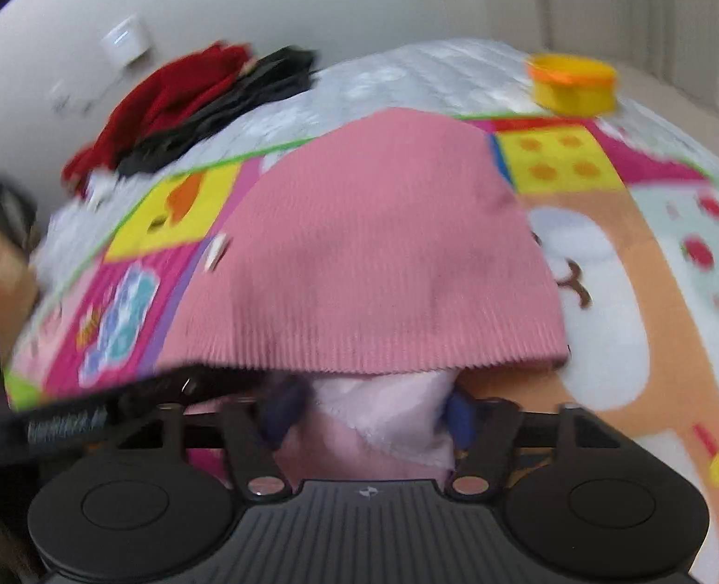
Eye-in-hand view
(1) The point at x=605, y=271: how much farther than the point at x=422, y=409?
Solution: 7.0 centimetres.
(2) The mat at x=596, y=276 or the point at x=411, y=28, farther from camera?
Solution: The point at x=411, y=28.
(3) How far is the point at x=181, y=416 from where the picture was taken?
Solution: 7.6 centimetres.
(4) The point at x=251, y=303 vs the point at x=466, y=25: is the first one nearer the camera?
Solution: Yes.
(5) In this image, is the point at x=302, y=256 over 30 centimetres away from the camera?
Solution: No.
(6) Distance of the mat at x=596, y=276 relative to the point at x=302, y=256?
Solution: 17.0 centimetres.
